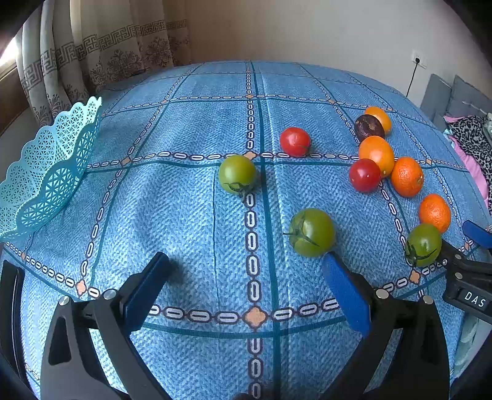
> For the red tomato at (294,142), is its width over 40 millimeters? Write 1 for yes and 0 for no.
0
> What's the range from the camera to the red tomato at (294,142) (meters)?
approx. 0.152 meters
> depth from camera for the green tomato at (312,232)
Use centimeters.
approx. 9.9 centimeters
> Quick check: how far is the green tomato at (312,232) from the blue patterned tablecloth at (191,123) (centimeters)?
approx. 17.4 centimeters
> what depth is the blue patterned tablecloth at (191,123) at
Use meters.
approx. 0.197 meters
